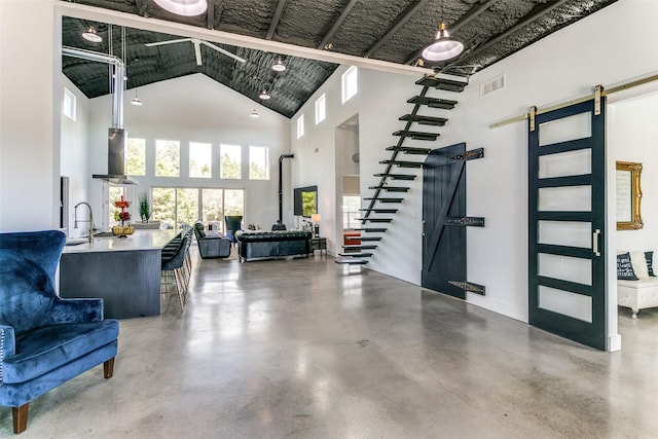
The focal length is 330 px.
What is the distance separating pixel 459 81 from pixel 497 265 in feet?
8.48

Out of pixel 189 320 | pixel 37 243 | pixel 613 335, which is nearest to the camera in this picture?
pixel 37 243

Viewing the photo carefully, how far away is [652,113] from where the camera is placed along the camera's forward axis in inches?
179

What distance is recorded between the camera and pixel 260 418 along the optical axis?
212 centimetres

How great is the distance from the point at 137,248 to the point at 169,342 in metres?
1.30

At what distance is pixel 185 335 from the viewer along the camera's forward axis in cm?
357

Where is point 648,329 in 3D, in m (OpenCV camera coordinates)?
(3.61, 1.24, 3.74)

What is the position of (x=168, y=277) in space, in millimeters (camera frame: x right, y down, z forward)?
(-3204, 1146, 6594)

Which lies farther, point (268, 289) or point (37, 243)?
point (268, 289)

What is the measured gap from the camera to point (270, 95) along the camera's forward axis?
12.3m

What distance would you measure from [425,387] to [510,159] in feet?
9.87

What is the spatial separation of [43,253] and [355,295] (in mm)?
3886

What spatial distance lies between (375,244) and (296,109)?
7.75m

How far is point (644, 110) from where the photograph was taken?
4.54 m

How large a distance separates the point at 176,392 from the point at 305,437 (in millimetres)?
1101

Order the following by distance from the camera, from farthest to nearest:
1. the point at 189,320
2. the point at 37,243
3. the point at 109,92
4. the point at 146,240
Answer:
the point at 109,92, the point at 146,240, the point at 189,320, the point at 37,243

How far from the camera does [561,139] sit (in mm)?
3523

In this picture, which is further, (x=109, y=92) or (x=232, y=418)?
(x=109, y=92)

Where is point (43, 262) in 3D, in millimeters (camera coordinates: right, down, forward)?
(-2241, 339, 2602)

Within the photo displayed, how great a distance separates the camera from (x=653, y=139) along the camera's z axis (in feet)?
15.2

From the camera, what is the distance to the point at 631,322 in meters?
3.98

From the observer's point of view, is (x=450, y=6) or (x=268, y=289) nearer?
(x=450, y=6)

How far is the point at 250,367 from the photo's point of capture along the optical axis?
2822mm
